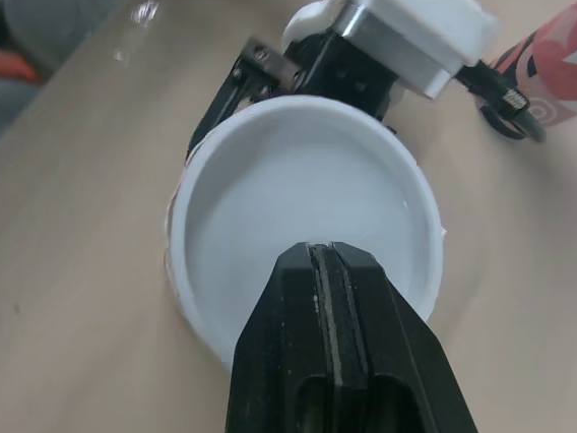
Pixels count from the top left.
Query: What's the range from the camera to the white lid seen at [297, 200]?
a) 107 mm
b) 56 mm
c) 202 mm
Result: a) 107 mm
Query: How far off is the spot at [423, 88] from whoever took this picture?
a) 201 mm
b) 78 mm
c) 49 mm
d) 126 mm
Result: d) 126 mm
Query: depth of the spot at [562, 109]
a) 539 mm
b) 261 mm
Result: b) 261 mm
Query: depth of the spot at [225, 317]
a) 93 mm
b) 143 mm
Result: a) 93 mm
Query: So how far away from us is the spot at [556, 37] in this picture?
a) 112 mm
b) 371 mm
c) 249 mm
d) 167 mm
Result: c) 249 mm
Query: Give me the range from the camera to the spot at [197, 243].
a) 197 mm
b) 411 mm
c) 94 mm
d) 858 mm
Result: c) 94 mm
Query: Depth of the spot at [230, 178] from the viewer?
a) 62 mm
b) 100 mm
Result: b) 100 mm
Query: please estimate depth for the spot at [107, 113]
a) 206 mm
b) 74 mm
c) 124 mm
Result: a) 206 mm
